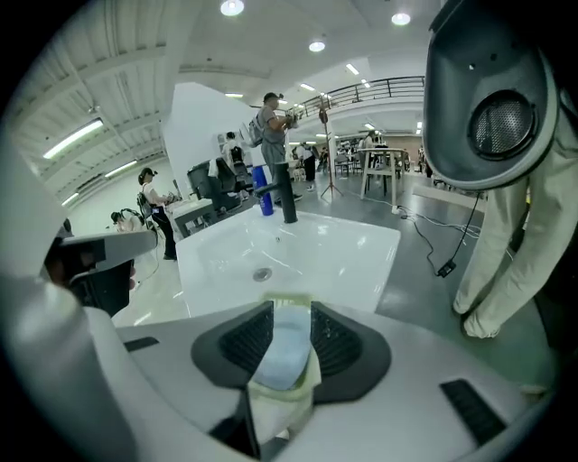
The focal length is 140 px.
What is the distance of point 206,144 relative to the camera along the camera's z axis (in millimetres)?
2644

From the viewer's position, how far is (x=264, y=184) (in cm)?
45.7

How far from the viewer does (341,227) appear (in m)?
0.345

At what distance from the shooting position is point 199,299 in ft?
0.726

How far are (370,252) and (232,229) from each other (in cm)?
45.2

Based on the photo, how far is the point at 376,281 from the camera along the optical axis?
19.4 cm

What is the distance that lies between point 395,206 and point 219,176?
2.694 meters

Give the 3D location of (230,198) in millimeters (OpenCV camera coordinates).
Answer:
(-1225, -718, 2564)

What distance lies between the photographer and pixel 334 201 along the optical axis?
7.197 feet

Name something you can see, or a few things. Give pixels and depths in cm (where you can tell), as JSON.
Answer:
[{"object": "cream soap dish", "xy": [278, 411]}, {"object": "bottle", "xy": [263, 203], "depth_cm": 49.2}, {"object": "faucet", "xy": [287, 207], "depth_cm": 40.1}]

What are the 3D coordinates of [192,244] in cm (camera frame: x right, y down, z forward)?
(-35.0, 3.7, 42.2)

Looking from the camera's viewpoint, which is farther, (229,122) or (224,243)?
(229,122)

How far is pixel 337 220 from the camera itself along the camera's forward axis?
37.7 cm

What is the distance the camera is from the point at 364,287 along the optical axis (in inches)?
7.62

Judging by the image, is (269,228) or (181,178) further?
(181,178)

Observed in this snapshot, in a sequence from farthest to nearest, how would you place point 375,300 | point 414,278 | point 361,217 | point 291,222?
point 361,217, point 414,278, point 291,222, point 375,300

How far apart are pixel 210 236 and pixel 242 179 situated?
77.96 inches

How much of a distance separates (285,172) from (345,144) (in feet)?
22.177
